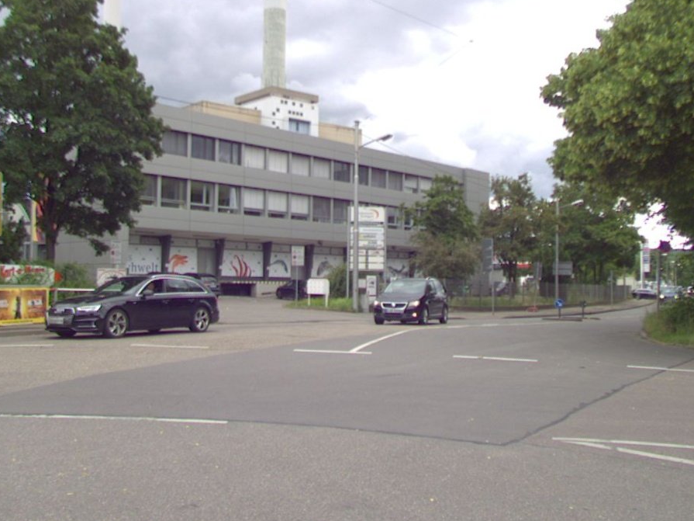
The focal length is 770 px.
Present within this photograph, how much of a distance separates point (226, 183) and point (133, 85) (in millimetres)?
29686

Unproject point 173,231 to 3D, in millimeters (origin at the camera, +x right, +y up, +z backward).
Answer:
(-11673, 1872, -51187)

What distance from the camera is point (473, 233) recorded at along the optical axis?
5066 cm

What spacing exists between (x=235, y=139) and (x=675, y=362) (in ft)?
145

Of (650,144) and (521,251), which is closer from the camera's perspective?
(650,144)

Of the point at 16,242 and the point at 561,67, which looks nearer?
the point at 16,242

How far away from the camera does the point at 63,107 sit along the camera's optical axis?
2438 cm

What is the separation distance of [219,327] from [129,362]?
292 inches

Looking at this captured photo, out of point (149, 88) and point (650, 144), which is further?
point (149, 88)

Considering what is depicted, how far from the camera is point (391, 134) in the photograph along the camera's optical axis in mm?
37028

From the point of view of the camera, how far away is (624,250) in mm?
72544

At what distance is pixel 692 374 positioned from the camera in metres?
12.8

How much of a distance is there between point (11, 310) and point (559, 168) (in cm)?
1789

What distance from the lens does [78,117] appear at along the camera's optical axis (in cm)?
2352

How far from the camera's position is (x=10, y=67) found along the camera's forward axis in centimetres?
2302

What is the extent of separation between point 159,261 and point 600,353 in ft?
136

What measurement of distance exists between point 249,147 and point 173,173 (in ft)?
25.2

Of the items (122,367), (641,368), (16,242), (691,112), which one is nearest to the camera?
(122,367)

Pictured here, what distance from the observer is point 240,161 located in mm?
56183

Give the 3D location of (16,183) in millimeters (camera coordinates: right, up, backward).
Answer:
(-10079, 2265, -22984)

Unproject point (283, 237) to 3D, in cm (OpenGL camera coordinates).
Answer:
(-493, 178, -5908)

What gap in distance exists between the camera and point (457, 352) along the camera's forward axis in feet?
51.1

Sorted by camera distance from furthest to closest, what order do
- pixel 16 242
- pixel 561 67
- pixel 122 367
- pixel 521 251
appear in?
pixel 521 251 → pixel 561 67 → pixel 16 242 → pixel 122 367
